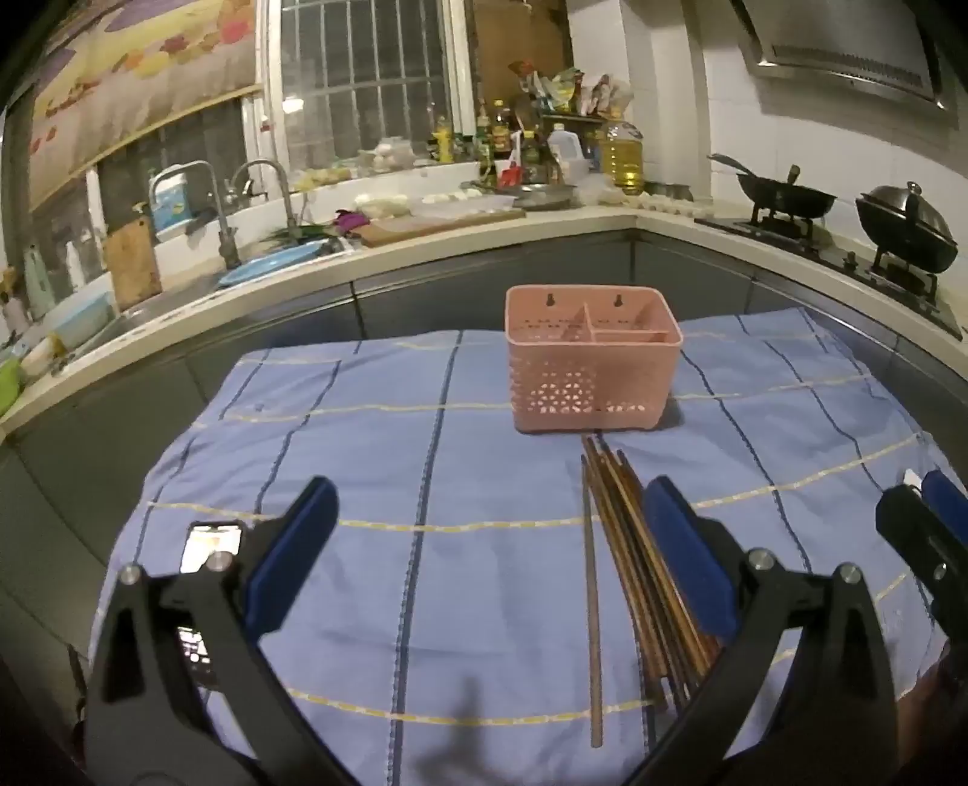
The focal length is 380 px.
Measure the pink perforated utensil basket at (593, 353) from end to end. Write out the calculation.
Actual size ≈ 15.1 cm
Endpoints: (592, 285), (597, 428)
Size in pixels = sqrt((597 - 592)^2 + (428 - 285)^2) = 143 px
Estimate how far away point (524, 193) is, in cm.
94.8
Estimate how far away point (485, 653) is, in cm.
20.1
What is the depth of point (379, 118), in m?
1.131
